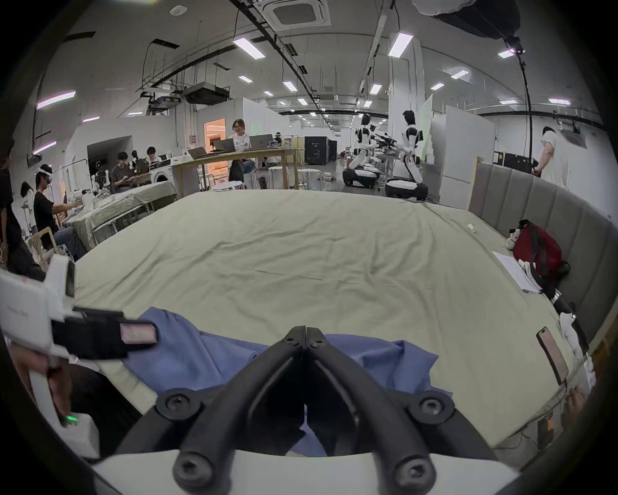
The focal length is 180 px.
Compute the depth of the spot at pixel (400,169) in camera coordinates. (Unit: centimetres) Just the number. 323
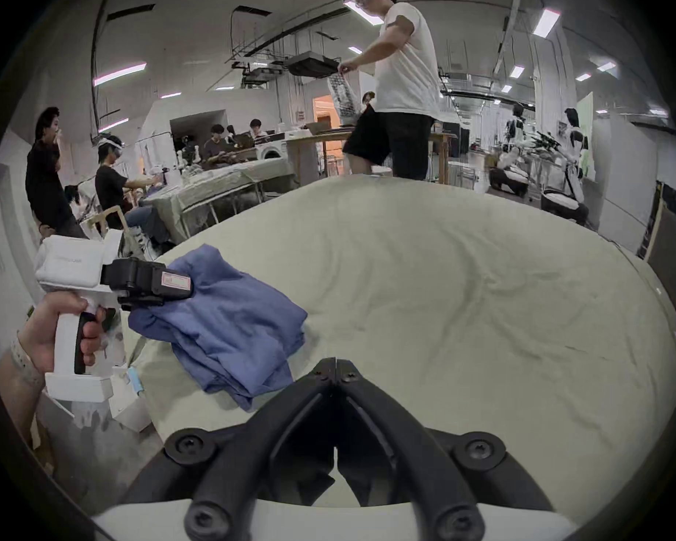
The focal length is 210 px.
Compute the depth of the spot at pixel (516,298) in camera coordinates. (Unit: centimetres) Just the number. 26
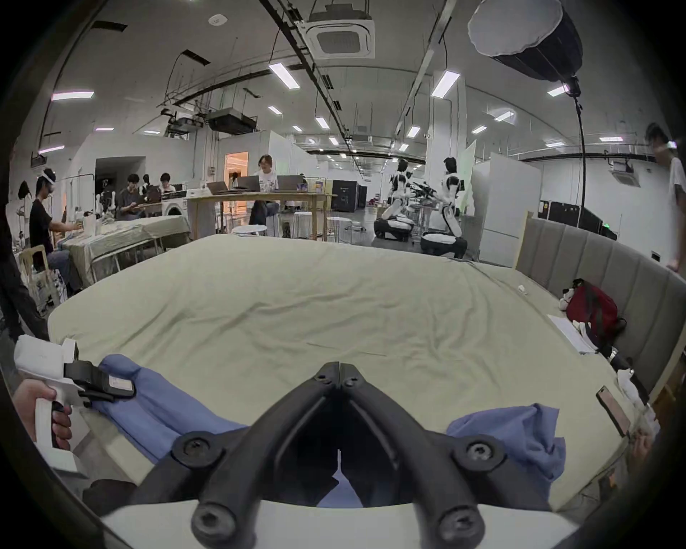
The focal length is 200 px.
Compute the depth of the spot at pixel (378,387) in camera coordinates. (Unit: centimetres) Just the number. 28
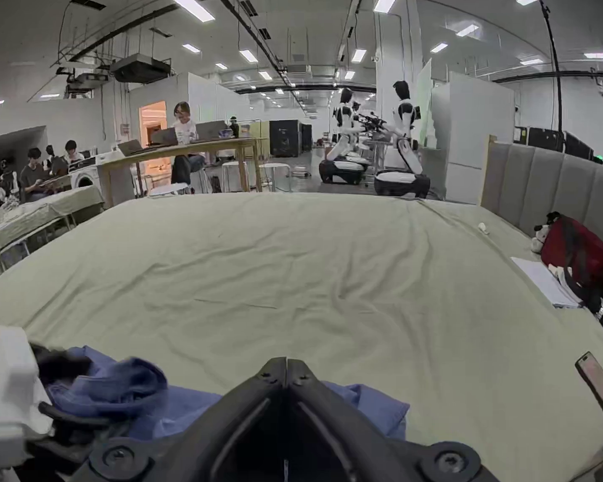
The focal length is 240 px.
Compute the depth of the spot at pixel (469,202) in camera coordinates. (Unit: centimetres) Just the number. 271
